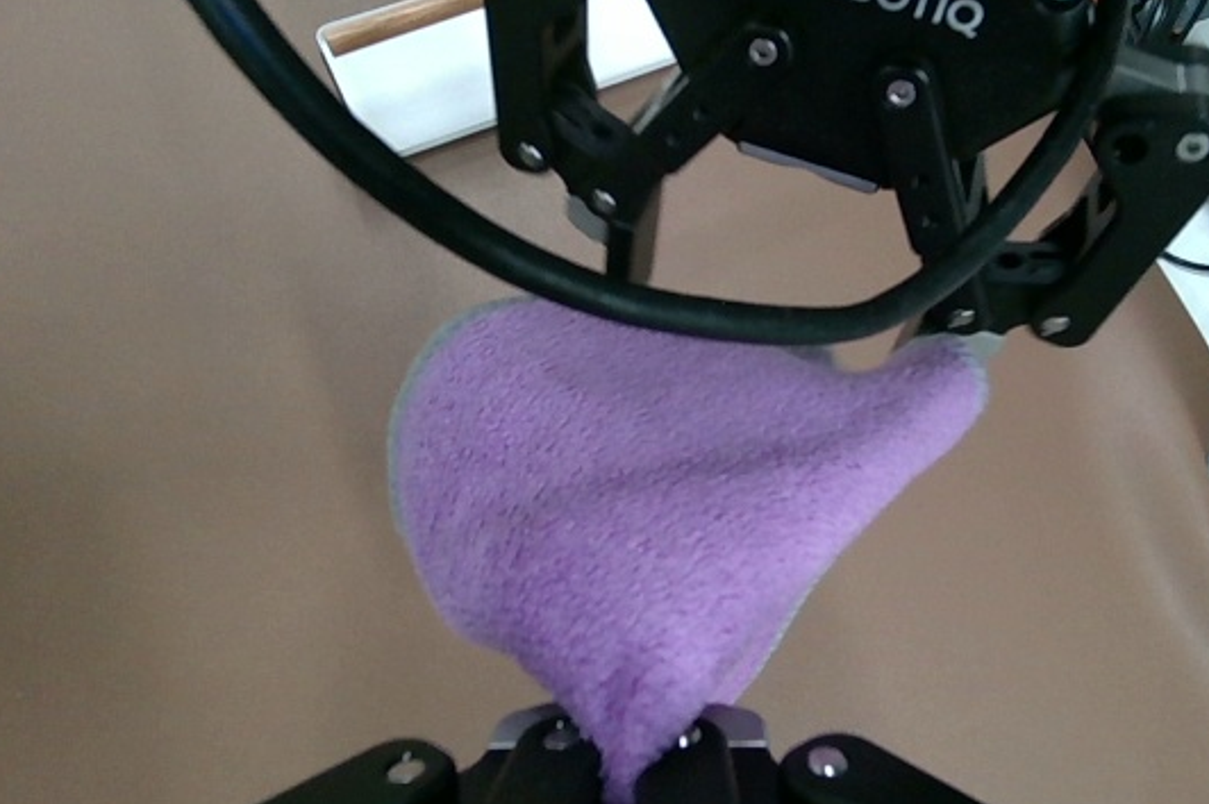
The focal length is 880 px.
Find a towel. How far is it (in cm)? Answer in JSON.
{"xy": [630, 498], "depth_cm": 13.6}
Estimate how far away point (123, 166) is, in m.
0.535
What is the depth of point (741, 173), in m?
0.606
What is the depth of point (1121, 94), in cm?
14.4
